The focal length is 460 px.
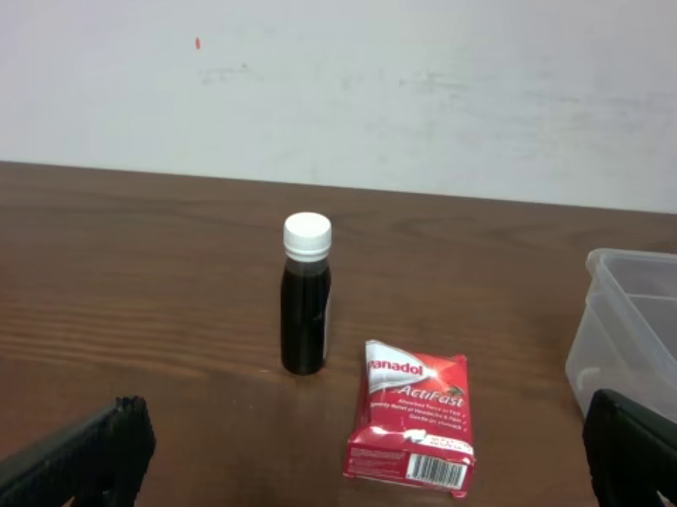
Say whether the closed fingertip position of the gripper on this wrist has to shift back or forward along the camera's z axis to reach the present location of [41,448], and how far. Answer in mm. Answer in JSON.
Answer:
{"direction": "back", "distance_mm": 25}

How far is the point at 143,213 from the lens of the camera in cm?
52.2

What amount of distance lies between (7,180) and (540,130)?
65.5cm

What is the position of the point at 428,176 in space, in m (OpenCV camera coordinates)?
(0.116, -0.099, 0.586)

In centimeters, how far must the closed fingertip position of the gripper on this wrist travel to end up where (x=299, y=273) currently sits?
19.5

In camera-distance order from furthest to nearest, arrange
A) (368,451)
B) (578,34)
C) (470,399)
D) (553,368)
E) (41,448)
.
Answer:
1. (578,34)
2. (553,368)
3. (470,399)
4. (368,451)
5. (41,448)

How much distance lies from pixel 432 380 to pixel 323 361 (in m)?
0.088

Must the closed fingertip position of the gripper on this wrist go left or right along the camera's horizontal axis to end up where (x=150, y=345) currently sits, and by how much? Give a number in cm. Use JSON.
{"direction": "left", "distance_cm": 14.3}

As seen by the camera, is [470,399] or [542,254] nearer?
[470,399]

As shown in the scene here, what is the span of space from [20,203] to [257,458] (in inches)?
17.31

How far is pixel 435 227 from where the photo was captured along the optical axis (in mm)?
528

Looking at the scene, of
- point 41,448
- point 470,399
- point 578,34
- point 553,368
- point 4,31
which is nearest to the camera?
point 41,448

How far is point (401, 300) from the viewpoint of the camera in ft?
1.339

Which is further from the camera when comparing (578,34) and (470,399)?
(578,34)

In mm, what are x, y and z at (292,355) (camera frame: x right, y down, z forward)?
(-31, 71, 318)

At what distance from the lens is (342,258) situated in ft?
1.513

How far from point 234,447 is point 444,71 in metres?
0.444

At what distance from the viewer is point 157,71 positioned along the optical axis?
538 millimetres

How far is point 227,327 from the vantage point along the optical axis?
366 millimetres

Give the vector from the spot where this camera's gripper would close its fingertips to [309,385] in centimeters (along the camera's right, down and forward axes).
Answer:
(-2.3, 5.8, 22.5)

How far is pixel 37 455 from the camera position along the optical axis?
6.9 cm

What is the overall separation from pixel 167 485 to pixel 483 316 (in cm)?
27.1

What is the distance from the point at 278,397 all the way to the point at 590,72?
19.22 inches

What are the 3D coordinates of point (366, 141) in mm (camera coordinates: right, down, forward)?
(35, -139, 566)

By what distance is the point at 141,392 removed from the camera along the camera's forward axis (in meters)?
0.308

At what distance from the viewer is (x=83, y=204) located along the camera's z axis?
53.1cm

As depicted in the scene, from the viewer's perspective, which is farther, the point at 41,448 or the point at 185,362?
the point at 185,362
